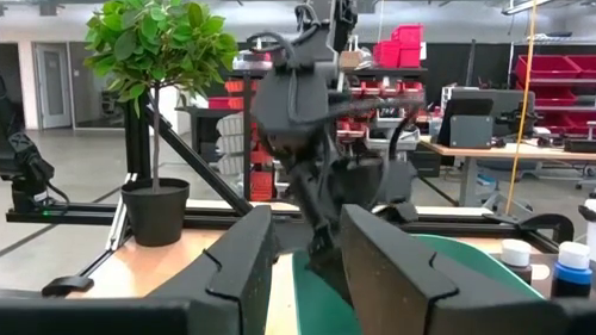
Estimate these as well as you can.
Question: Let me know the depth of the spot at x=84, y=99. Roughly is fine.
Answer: approximately 522 cm

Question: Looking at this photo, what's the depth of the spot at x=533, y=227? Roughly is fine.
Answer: approximately 75 cm

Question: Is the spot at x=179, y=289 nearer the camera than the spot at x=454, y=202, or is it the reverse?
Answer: the spot at x=179, y=289

